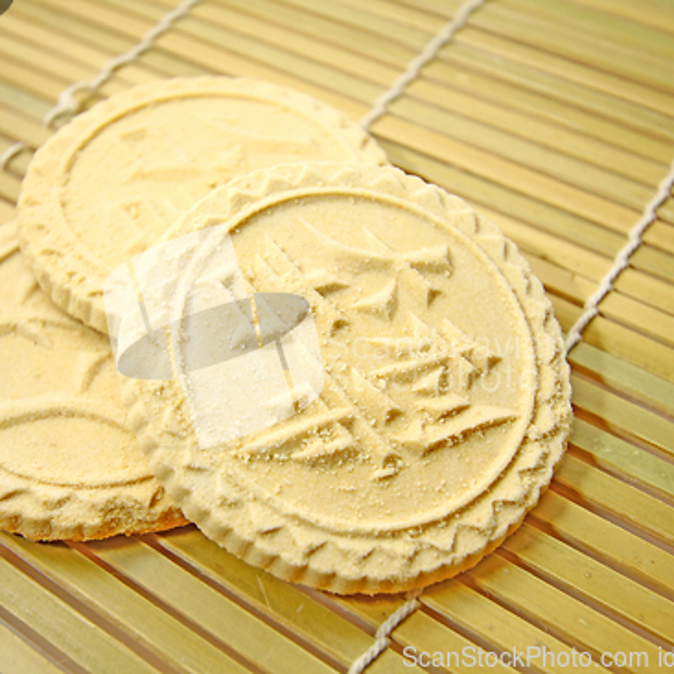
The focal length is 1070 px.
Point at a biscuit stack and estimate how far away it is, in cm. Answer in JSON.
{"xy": [291, 227], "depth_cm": 15.6}
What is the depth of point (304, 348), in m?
0.146
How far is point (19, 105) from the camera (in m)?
0.198
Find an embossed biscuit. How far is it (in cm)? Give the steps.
Location: (385, 395)
Endpoints: (352, 590), (400, 174)
Apparent span = sqrt((400 - 352)**2 + (590 - 174)**2) = 419 px
Physical span ~ 5.8 cm
Distance = focal length * physical span / apparent span = 1070 * 5.8 / 419 = 14.8 cm
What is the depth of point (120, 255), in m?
0.157
